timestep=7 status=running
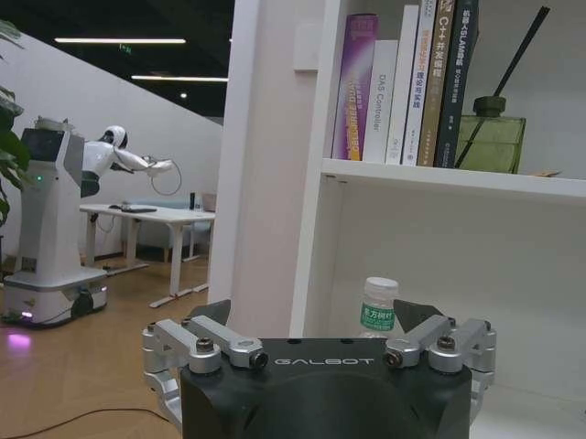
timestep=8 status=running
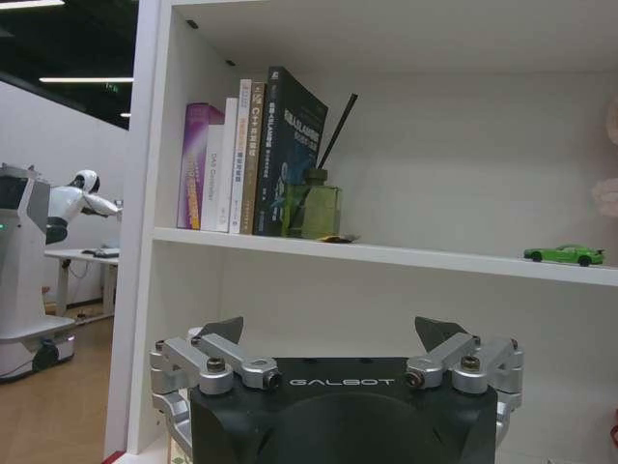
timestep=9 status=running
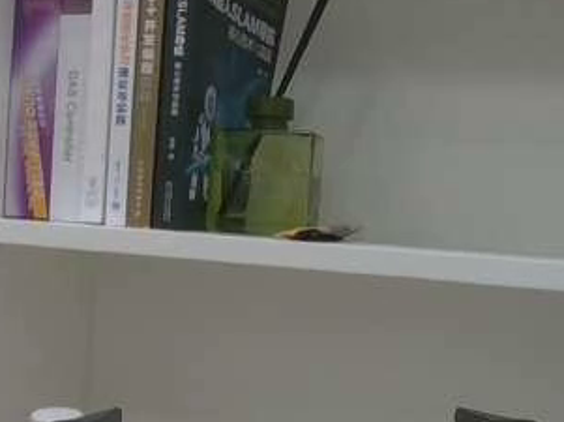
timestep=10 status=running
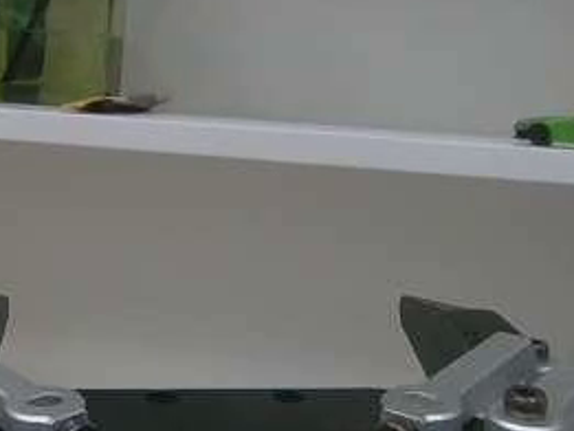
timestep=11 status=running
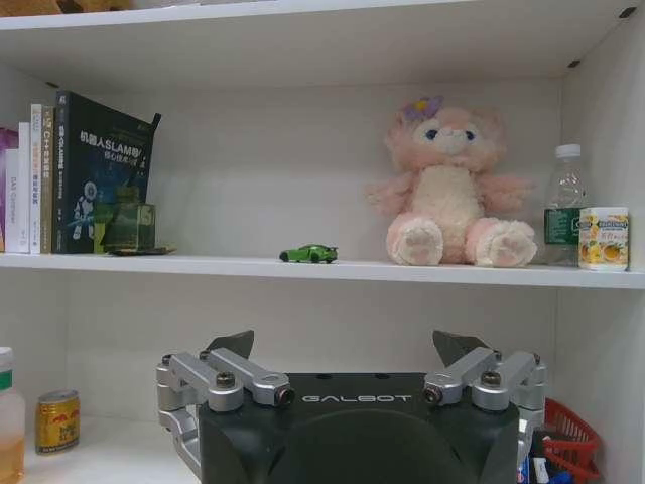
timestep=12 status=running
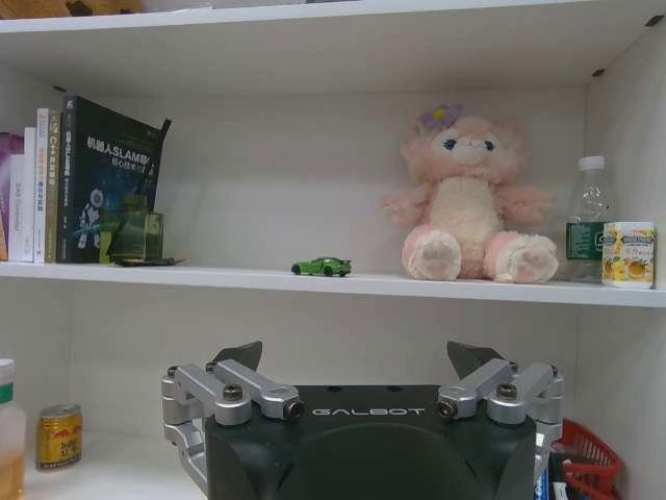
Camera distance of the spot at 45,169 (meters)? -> It's 0.62 metres away.
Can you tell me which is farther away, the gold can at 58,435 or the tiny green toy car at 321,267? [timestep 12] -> The farther one is the gold can.
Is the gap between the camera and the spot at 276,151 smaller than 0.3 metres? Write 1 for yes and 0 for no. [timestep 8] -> 0
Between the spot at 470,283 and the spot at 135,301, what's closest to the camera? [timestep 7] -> The spot at 470,283 is closer.
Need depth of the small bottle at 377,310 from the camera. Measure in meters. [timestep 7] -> The small bottle at 377,310 sits about 0.43 metres away.
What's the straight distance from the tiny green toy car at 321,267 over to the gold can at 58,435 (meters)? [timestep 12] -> approx 0.54 metres
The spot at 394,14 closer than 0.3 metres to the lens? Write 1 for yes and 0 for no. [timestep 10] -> 0
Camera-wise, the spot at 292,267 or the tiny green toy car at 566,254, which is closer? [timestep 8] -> Should be the tiny green toy car at 566,254.
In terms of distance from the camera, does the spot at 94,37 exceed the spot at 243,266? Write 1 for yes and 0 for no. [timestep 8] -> 1
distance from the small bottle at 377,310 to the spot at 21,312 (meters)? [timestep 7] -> Estimated: 2.58 metres.
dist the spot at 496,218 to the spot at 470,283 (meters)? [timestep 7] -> Looks like 0.12 metres.
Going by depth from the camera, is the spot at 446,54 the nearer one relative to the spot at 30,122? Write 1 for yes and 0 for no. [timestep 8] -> 1
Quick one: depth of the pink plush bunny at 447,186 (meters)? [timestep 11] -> Roughly 0.58 metres.
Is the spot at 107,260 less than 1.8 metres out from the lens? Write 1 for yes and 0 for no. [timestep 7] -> 0
